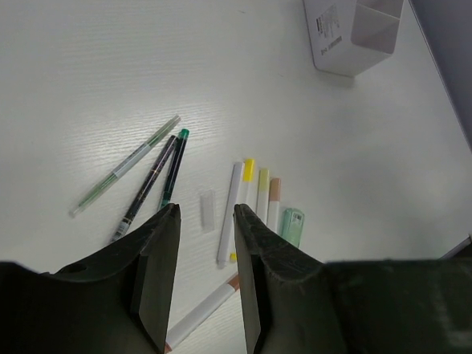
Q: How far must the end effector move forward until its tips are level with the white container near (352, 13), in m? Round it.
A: 0.35 m
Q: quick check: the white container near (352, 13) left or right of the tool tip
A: right
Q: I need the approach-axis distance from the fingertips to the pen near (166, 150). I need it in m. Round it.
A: 0.15 m
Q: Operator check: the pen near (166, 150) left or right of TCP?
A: left
